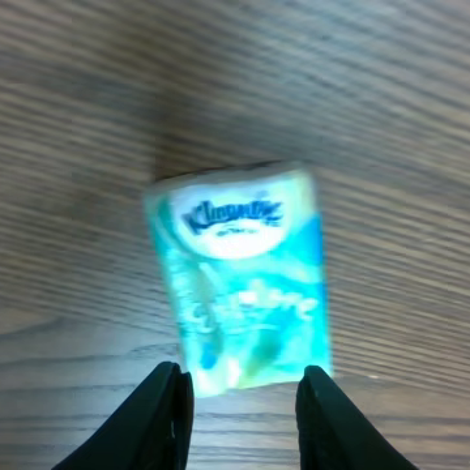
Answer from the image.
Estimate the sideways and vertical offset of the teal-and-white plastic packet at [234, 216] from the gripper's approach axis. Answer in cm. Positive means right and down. -0.1, -2.2
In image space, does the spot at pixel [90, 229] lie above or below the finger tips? above
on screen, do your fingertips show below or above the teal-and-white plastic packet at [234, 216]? below
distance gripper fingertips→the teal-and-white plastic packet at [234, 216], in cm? 5.1
